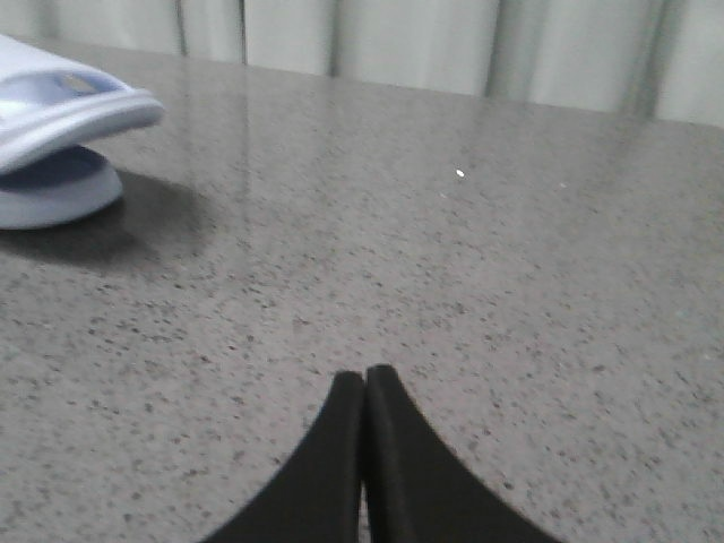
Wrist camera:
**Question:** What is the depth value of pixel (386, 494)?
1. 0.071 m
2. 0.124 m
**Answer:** 1

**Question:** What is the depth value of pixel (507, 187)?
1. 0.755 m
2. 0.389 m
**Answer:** 2

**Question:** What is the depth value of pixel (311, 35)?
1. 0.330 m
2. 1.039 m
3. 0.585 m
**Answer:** 3

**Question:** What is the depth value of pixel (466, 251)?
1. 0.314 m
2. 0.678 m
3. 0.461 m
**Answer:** 1

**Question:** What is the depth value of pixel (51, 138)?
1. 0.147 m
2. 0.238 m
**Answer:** 2

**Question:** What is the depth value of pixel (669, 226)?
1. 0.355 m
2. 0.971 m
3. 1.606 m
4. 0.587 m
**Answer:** 1

